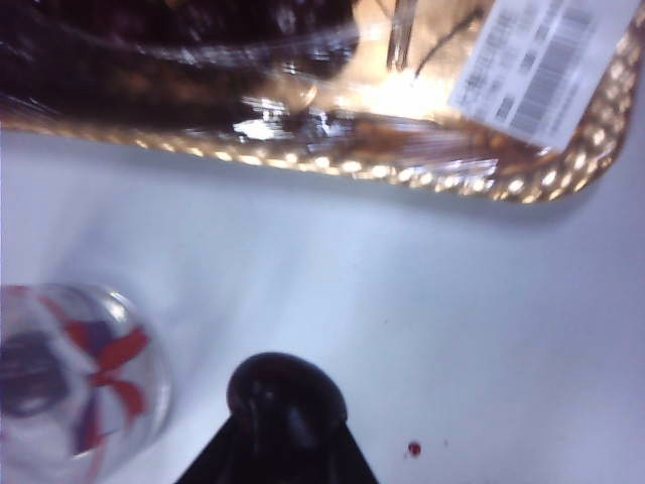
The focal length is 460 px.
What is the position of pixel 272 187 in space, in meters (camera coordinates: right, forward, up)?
(-0.020, 0.163, 0.019)

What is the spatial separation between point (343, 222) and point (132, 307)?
87 mm

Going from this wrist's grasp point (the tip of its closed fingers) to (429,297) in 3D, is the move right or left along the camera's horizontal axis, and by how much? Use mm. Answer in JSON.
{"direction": "right", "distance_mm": 42}

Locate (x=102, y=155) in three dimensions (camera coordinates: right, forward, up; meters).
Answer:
(-0.088, 0.179, 0.033)

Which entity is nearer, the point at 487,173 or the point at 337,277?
the point at 487,173

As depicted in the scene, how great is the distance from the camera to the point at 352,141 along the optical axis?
0.133 metres

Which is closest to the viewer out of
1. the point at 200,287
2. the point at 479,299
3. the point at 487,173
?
the point at 487,173

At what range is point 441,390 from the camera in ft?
0.491

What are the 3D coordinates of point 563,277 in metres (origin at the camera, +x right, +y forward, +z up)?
(0.072, 0.141, -0.011)

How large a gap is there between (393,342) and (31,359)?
0.107 m

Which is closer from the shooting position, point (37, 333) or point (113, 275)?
point (37, 333)

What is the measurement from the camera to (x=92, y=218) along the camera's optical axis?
0.180 m

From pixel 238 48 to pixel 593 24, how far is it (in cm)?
9.8

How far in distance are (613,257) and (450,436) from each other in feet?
0.245

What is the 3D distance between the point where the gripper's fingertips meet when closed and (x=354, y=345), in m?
0.063

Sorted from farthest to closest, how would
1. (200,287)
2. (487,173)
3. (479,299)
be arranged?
1. (200,287)
2. (479,299)
3. (487,173)

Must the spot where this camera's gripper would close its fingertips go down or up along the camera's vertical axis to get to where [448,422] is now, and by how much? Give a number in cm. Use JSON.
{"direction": "down", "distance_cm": 2.2}

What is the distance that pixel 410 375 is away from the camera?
5.99 inches

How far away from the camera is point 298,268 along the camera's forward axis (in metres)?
0.161

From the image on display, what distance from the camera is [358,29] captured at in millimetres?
135

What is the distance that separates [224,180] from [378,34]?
7.3 centimetres

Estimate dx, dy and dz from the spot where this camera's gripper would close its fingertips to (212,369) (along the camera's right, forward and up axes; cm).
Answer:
(-3.4, 7.3, -1.0)

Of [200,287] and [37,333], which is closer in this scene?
[37,333]

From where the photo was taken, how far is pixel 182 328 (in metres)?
0.171

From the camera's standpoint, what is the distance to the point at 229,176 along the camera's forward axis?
6.57 inches

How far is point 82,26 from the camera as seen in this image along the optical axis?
0.152m

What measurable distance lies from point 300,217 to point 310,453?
0.084 metres
